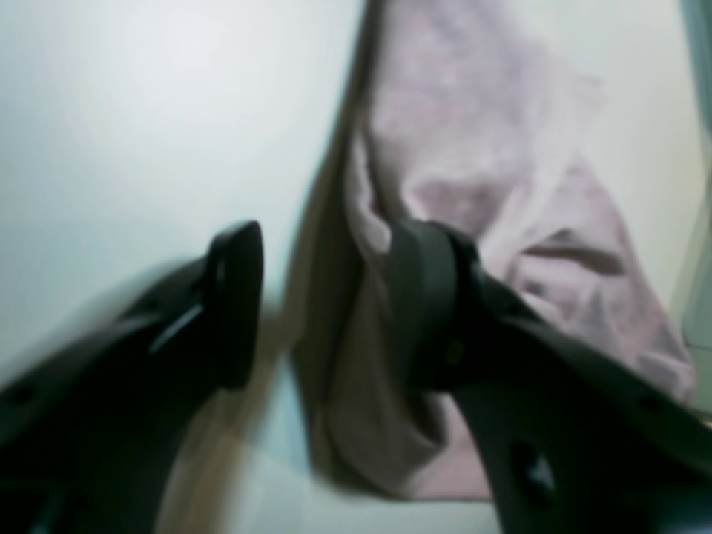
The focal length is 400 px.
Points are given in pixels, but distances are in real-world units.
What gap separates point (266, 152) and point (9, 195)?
0.239 feet

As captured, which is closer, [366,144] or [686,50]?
[366,144]

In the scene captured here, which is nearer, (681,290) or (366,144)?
(366,144)

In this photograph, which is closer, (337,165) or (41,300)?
(41,300)

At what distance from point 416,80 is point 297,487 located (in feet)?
0.549

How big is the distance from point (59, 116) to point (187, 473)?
0.355ft

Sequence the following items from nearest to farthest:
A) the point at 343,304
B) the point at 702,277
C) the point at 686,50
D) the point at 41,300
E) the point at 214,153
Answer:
1. the point at 41,300
2. the point at 214,153
3. the point at 343,304
4. the point at 686,50
5. the point at 702,277

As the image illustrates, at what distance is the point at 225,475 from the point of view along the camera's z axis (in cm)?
13.0

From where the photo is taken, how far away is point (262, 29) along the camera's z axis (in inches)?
5.27

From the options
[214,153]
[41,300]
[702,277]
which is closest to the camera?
[41,300]

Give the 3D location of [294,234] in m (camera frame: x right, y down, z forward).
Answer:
(-0.022, -0.012, 0.144)

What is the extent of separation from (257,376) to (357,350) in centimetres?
3.9

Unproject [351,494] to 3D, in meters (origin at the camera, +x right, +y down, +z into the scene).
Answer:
(-0.002, 0.095, 0.167)

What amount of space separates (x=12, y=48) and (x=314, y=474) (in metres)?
0.162

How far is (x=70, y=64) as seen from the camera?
0.325 ft

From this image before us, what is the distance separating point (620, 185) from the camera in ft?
1.171

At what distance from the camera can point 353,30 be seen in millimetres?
158

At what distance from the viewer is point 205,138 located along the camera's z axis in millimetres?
122

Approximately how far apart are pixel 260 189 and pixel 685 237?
0.613 meters

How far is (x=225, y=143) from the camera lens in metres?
0.127

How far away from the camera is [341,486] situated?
164 millimetres

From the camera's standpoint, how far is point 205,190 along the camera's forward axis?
12.3 centimetres

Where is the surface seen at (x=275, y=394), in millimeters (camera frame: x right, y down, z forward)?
(-29, 46, 142)
